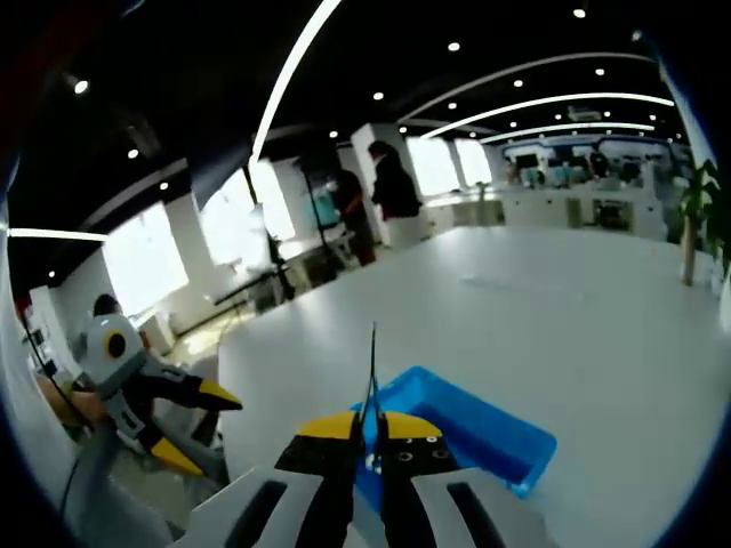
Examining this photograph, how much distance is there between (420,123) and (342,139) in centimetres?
155.7

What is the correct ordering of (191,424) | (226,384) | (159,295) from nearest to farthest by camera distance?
1. (226,384)
2. (191,424)
3. (159,295)

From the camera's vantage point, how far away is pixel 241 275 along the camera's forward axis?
94.6 cm

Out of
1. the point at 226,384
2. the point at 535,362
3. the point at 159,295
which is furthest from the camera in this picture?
the point at 159,295

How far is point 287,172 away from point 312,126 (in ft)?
3.30

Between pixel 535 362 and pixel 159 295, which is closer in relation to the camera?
pixel 535 362

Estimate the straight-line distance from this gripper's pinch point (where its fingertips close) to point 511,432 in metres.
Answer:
0.12

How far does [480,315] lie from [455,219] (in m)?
2.86

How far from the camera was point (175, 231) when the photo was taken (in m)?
3.05

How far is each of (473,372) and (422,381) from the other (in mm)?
87

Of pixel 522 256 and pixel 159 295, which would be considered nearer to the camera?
pixel 522 256

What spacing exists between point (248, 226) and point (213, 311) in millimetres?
3528

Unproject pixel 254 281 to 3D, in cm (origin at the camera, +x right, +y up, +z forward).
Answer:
(-40.7, 4.1, 79.8)

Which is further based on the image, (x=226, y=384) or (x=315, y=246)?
(x=315, y=246)

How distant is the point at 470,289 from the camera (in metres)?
0.50

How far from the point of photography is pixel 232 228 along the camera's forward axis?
11.545 ft

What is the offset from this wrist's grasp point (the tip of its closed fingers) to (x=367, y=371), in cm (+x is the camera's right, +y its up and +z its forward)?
(-0.6, -5.5, 22.1)

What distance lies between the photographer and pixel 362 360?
14.89 inches

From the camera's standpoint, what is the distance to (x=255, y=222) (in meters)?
0.84

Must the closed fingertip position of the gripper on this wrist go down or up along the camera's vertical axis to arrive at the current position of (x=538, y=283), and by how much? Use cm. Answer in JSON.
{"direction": "up", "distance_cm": 8.1}

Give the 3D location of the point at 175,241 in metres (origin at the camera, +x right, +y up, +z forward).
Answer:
(-3.269, 0.875, 3.085)

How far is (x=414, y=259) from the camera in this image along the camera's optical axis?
823 mm

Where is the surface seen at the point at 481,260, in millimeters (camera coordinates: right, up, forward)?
(321, 91, 632)

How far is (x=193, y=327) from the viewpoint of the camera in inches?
135.85

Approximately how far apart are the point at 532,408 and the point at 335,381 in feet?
0.89

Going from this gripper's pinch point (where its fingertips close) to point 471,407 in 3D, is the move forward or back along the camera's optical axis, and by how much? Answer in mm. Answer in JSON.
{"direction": "forward", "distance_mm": 59}

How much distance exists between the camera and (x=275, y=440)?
0.828ft
